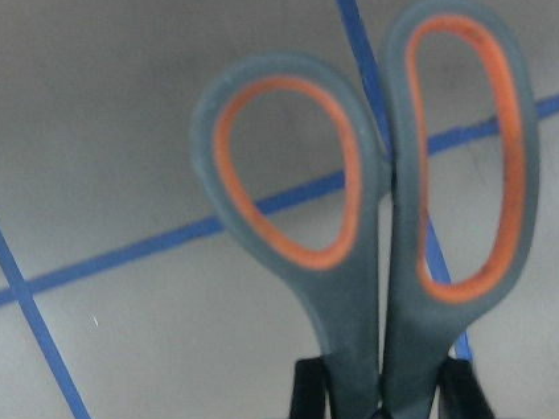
Which one is closer up, the surface at [436, 360] or the surface at [435, 179]? Answer in JSON.
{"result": "surface at [436, 360]"}
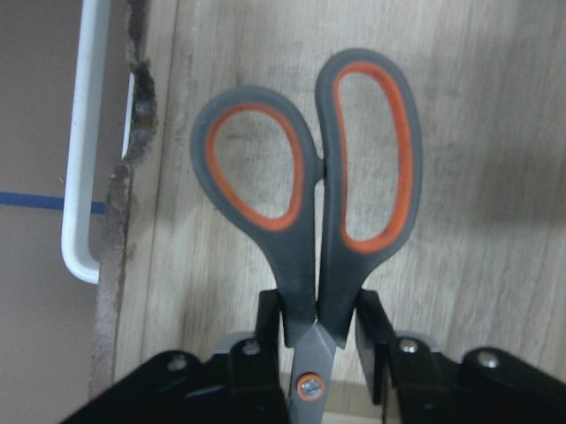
Which one is closer up, the surface at [346, 99] or the surface at [491, 352]? Answer in JSON.
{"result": "surface at [491, 352]"}
